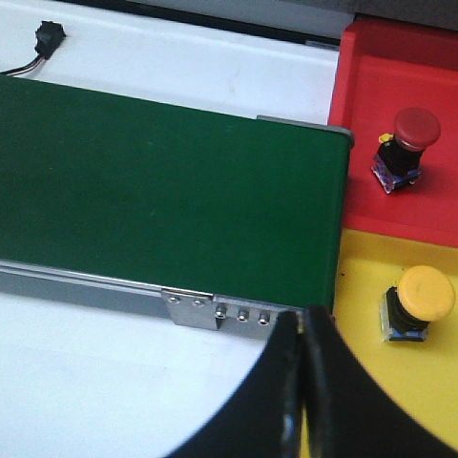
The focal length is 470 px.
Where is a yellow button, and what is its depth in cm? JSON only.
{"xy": [426, 291], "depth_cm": 31.0}
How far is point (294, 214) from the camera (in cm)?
33.5
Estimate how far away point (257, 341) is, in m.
0.360
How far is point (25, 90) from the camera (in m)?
0.368
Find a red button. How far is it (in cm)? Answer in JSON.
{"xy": [417, 124], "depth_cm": 37.2}
